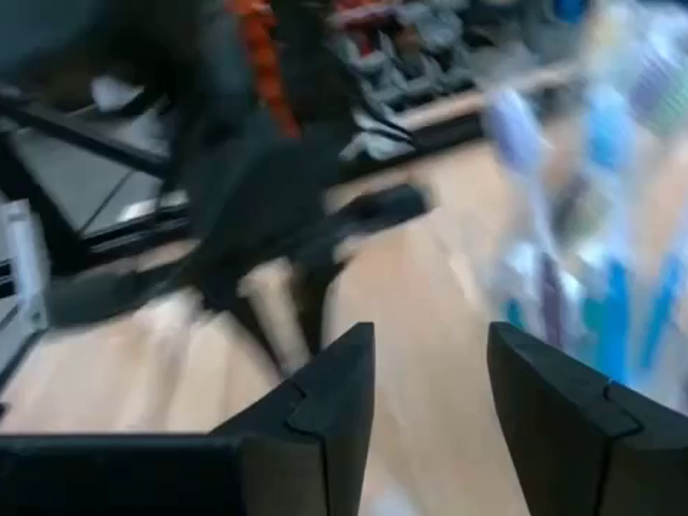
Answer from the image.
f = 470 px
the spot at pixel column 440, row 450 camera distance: 25 cm
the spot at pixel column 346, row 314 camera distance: 38 cm
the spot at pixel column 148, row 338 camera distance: 44 cm
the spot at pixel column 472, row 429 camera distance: 26 cm
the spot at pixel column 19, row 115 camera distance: 52 cm
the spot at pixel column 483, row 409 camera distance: 27 cm
